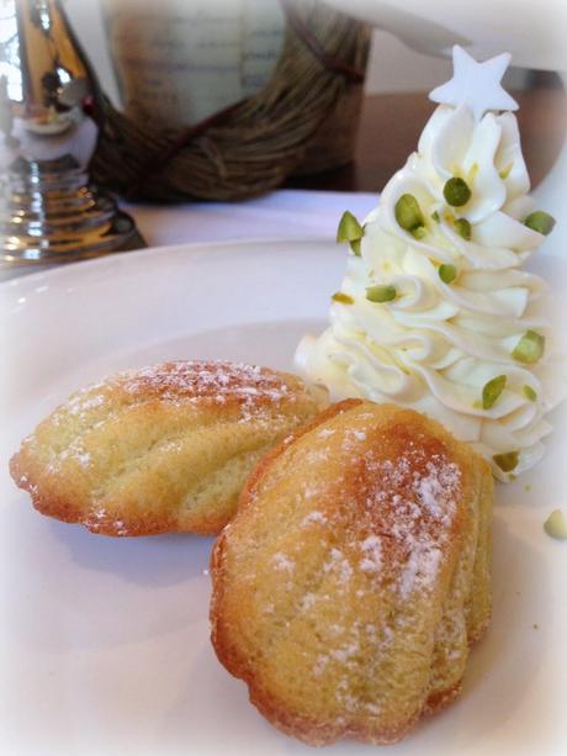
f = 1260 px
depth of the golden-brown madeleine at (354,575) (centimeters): 23.1
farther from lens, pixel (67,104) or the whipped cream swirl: pixel (67,104)
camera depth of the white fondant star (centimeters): 28.9
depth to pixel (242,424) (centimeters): 27.4
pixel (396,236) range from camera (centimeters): 29.6
